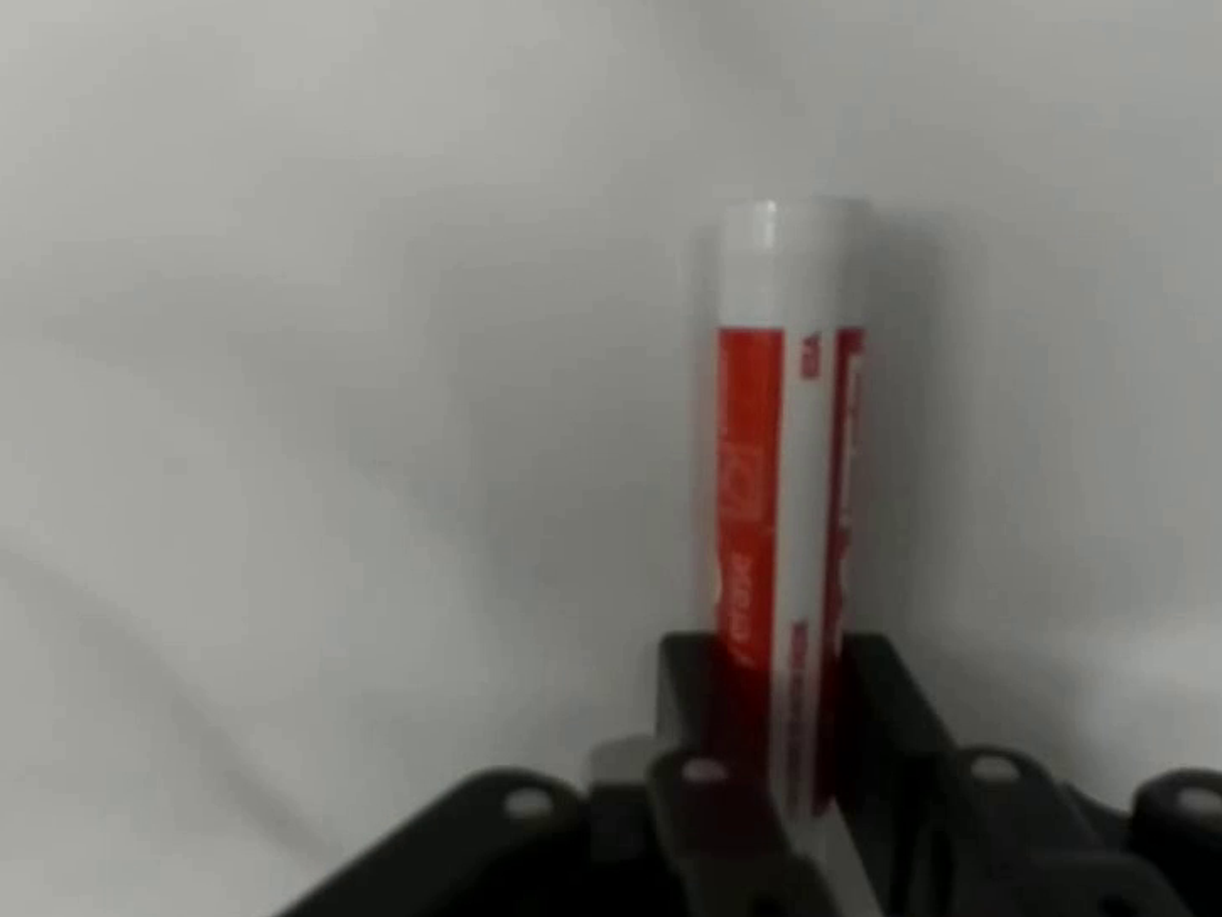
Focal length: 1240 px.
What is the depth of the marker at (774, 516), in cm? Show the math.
Physical size ~ 1.6 cm
Opposite edges: (716, 516), (848, 518)
Size in the image = sqrt((848 - 716)**2 + (518 - 516)**2) = 132 px
Depth = focal length * physical size / size in the image = 1240 * 1.6 / 132 = 15.0 cm
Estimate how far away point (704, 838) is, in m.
0.113
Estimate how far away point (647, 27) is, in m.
0.153
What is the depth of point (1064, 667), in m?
0.173
